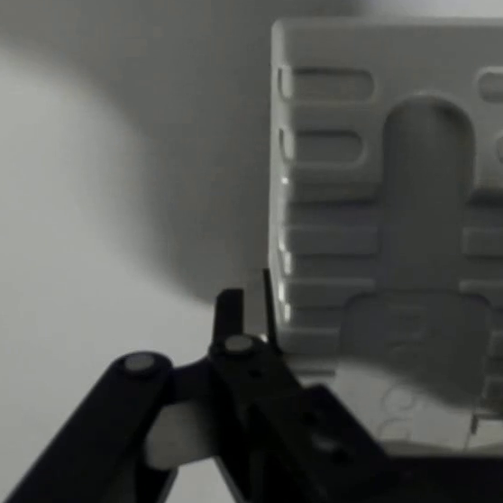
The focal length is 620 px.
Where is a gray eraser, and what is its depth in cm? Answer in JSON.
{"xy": [425, 205], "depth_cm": 12.2}
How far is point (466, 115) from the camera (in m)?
0.117
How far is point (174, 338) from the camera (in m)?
0.267
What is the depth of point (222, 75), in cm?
21.6
